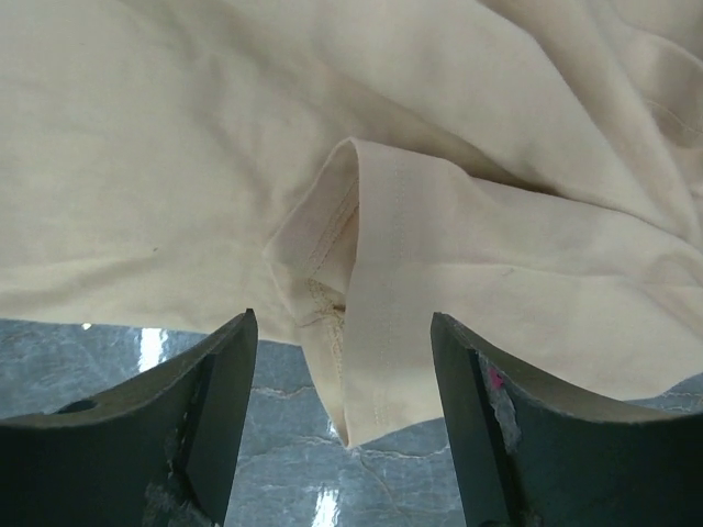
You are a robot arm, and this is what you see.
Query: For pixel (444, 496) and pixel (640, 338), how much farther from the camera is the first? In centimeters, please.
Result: approx. 3.6 cm
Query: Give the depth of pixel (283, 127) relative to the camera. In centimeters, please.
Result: approx. 18.9 cm
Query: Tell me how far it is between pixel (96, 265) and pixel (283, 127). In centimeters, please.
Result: approx. 10.4 cm
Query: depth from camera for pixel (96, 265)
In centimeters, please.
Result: approx. 19.1 cm
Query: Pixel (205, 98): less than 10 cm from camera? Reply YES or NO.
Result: NO
